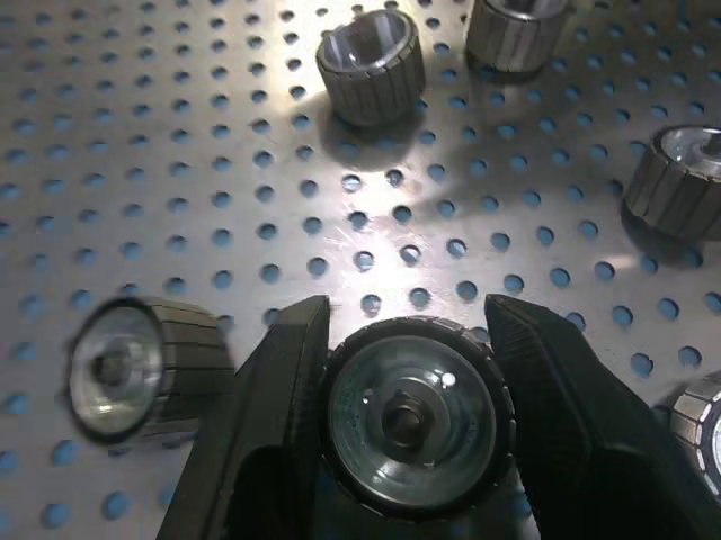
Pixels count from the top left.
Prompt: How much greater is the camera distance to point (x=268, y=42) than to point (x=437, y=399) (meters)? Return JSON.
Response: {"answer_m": 0.090}

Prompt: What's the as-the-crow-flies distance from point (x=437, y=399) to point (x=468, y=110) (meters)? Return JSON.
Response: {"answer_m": 0.116}

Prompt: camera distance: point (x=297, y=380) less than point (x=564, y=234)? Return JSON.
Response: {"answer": true}

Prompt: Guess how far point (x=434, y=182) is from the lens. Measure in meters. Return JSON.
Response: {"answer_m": 0.150}

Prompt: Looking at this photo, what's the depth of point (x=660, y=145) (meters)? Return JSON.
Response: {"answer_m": 0.130}

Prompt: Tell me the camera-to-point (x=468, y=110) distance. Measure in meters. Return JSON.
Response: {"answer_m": 0.163}

